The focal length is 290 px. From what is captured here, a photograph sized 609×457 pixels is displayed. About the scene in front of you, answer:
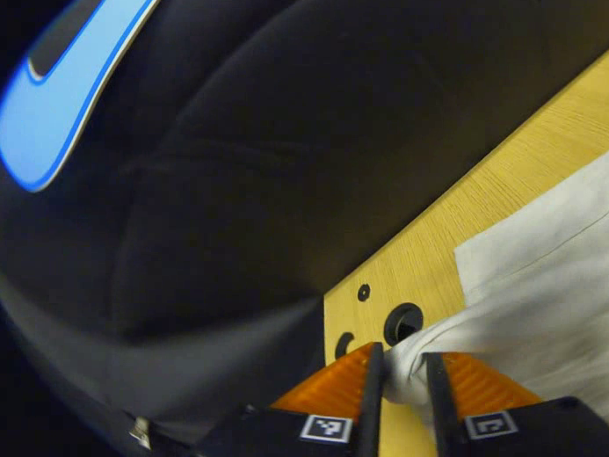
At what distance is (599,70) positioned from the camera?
13.6 cm

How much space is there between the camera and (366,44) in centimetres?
15.6

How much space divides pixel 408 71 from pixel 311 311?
400 millimetres

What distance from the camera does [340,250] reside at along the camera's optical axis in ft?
1.121

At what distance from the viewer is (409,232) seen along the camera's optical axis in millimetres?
325

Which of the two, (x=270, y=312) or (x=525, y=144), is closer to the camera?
(x=525, y=144)

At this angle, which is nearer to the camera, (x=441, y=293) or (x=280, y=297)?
(x=441, y=293)

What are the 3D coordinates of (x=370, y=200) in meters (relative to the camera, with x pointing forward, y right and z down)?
(0.284, 0.068, -0.033)

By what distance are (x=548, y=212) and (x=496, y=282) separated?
0.266ft

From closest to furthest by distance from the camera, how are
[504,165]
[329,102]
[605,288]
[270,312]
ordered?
1. [605,288]
2. [329,102]
3. [504,165]
4. [270,312]

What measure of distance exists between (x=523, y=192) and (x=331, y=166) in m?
0.184

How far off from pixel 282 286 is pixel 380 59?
322 mm

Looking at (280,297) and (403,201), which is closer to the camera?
(403,201)

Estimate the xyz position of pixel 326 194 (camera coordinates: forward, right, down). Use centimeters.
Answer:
(26.7, 2.0, -3.6)

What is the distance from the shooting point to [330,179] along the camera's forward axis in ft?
0.832

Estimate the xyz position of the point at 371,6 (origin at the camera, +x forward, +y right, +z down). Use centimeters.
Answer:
(13.2, 2.7, -17.0)

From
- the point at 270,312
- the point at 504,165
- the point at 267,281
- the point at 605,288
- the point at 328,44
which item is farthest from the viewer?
the point at 270,312

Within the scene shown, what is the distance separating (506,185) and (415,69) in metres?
0.160

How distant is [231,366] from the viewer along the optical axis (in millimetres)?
433

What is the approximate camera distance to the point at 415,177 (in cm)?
26.8

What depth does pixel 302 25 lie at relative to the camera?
143 millimetres

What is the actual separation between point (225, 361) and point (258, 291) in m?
0.192

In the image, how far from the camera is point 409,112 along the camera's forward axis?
205 millimetres
